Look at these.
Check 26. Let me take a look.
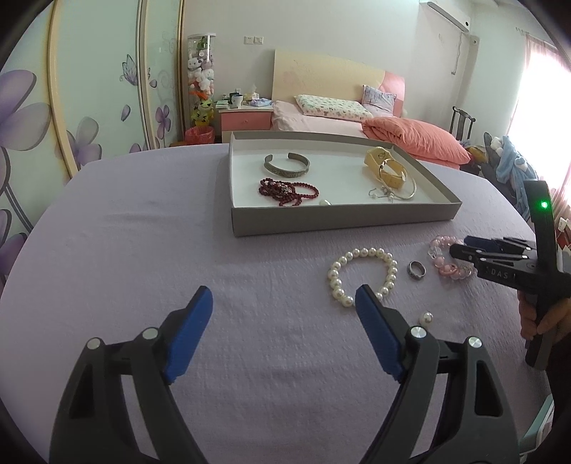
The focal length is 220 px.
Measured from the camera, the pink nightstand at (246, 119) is 168.1 cm away.
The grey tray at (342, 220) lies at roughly 21.8 cm from the camera.
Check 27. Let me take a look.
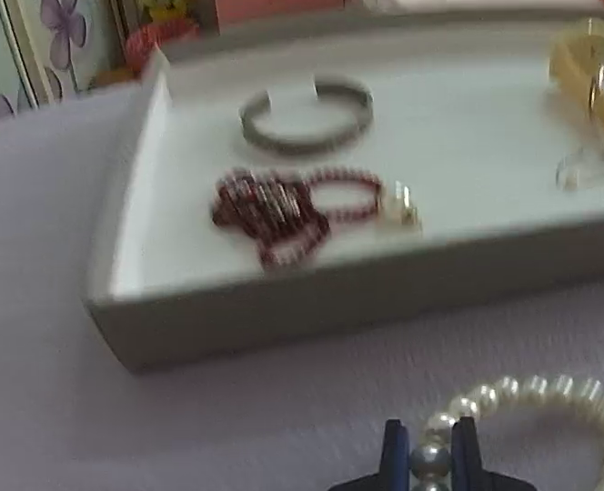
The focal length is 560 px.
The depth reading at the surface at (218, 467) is 15.3 cm.
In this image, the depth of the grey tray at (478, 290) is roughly 17.5 cm.
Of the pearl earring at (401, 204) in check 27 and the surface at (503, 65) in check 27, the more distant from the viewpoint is the surface at (503, 65) in check 27.
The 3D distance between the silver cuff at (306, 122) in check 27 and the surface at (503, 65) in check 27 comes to 12.9 cm.
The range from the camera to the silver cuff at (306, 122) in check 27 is 28.2 cm.
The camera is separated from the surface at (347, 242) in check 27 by 21.1 cm.
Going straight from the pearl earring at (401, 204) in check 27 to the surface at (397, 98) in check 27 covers 9.4 cm.
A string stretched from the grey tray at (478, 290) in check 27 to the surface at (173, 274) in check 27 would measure 11.4 cm.
